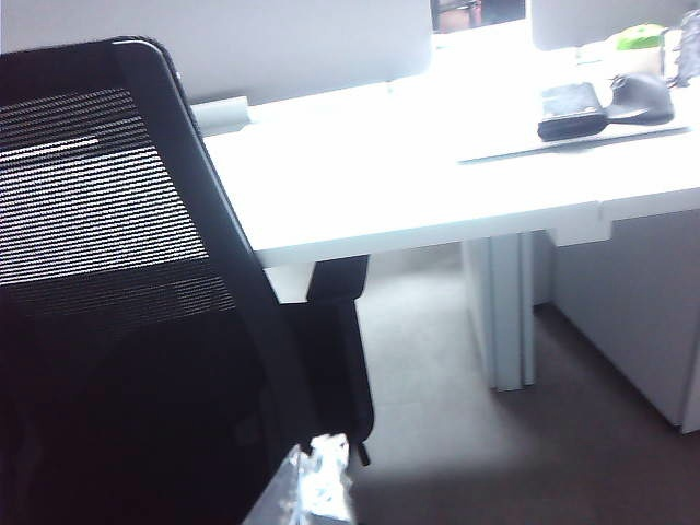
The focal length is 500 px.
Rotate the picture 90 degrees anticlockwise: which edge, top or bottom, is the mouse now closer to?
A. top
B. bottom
A
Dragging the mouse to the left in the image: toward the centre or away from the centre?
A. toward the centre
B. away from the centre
A
